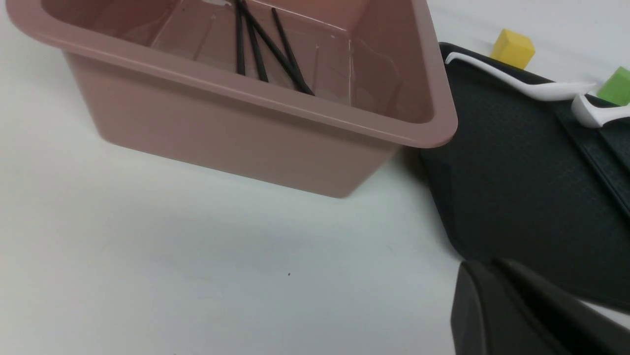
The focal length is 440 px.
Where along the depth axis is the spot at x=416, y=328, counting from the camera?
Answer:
252 mm.
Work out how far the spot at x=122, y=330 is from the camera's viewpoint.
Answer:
204 mm.
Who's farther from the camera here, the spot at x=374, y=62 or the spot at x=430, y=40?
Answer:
The spot at x=374, y=62.
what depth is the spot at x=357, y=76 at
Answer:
411 mm.
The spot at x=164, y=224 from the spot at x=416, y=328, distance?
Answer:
153 mm.
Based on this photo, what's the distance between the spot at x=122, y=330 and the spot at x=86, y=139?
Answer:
127 mm.
